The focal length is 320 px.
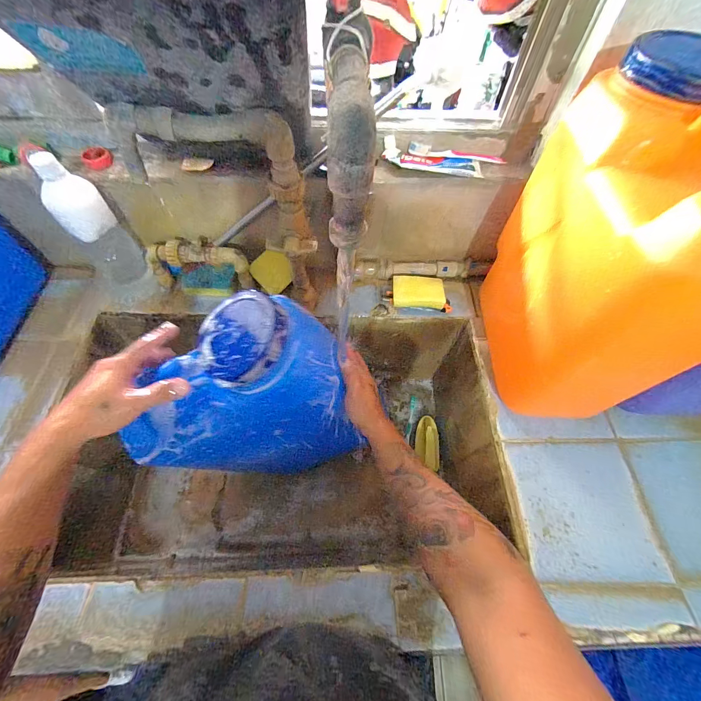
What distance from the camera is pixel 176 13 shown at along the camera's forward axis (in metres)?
0.247

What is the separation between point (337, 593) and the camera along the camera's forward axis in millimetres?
433

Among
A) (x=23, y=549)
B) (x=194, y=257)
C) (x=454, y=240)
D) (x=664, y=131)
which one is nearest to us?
(x=23, y=549)

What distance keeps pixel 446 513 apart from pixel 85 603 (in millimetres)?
478

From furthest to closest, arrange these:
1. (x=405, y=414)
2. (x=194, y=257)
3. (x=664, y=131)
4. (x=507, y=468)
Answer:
1. (x=405, y=414)
2. (x=194, y=257)
3. (x=507, y=468)
4. (x=664, y=131)

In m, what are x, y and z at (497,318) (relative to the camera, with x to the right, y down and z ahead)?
(0.266, -0.058, 0.587)

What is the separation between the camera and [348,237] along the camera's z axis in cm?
26.3

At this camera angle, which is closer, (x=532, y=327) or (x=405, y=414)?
(x=532, y=327)

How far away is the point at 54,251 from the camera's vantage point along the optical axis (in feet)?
2.236

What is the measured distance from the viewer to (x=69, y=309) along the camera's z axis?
0.670 meters

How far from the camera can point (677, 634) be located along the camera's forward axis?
43.4cm

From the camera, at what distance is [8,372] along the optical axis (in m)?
0.585

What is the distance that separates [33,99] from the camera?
1.679 ft

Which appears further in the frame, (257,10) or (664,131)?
(664,131)

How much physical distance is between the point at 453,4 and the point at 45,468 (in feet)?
2.649

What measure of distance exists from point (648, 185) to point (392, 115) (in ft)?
1.312

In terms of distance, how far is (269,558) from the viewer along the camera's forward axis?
0.712 metres

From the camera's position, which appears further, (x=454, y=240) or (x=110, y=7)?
(x=454, y=240)

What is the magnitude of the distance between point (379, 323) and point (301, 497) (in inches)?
17.71

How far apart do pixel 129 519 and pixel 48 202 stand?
2.150ft

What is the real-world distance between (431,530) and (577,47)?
66.5 centimetres

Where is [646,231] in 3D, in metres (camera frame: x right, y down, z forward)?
(0.271, -0.109, 0.297)

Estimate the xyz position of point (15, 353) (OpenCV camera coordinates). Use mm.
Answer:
(-626, 6, 606)
